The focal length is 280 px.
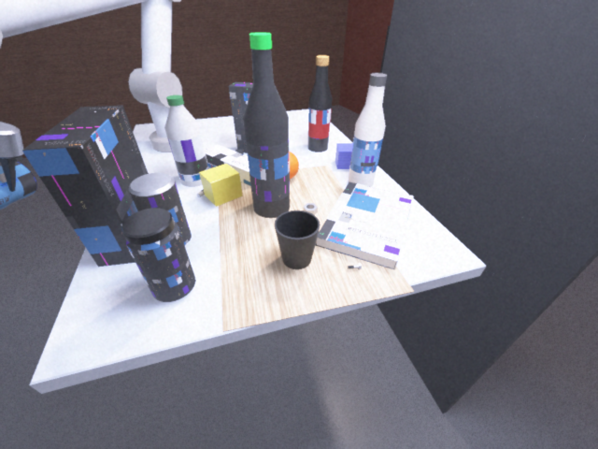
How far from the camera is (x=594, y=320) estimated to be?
144.0cm

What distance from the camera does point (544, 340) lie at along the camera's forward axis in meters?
1.352

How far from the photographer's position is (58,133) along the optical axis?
1.212 ft

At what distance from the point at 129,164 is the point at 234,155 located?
0.263 metres

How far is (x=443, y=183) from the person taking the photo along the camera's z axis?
2.930ft

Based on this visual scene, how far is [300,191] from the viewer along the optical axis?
637 millimetres

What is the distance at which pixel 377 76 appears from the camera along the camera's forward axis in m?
0.515

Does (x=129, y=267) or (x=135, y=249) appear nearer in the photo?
(x=135, y=249)

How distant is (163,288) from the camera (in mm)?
381

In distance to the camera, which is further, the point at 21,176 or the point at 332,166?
the point at 332,166

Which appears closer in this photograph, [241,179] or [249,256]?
[249,256]

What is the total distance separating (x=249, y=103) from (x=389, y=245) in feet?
1.062

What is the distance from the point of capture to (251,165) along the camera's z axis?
0.499 meters

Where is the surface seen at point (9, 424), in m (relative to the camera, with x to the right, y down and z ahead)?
(-1.108, 0.764, 1.078)

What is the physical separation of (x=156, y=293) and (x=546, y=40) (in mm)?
848

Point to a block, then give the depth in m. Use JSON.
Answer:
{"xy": [343, 155], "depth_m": 0.696}

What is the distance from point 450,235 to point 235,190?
1.425 feet

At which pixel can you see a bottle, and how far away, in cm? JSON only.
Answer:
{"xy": [320, 108], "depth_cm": 72.0}

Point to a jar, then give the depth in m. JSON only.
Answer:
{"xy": [160, 253], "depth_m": 0.346}

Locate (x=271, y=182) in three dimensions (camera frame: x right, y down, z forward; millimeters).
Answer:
(-50, -75, 508)
